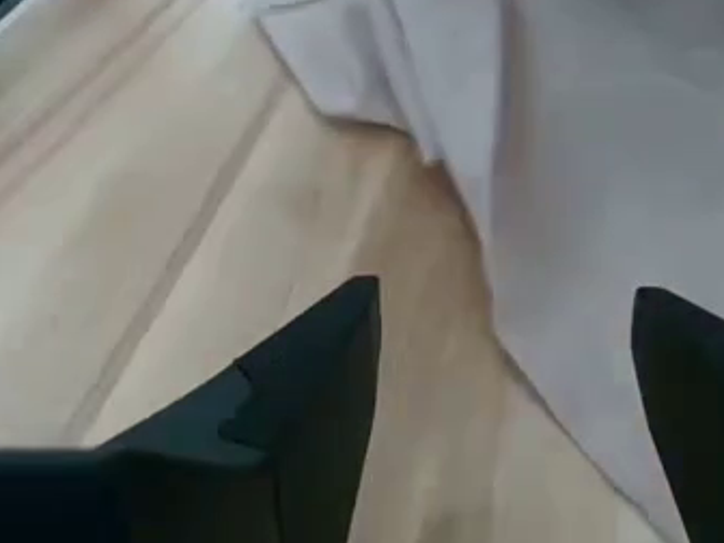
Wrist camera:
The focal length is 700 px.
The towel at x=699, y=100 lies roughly 16.4 cm from the fingertips.
